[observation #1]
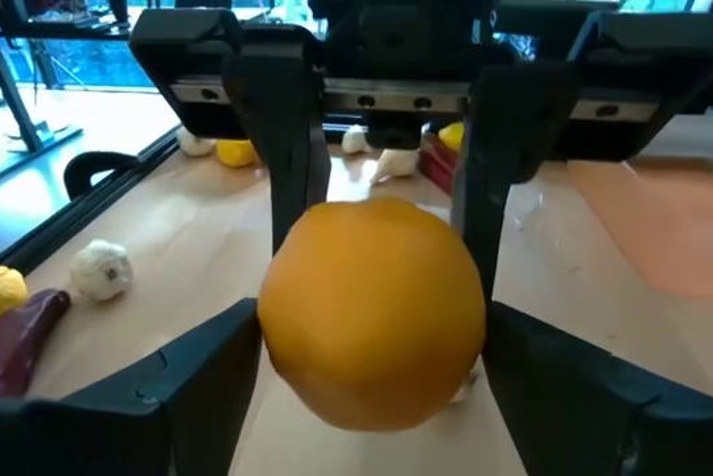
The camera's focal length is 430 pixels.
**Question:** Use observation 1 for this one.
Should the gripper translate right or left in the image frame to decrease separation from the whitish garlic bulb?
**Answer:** left

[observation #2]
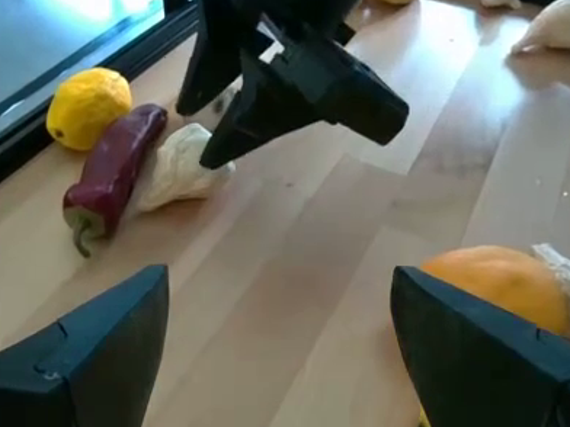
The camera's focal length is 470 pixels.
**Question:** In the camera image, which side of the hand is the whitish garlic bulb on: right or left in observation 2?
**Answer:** right

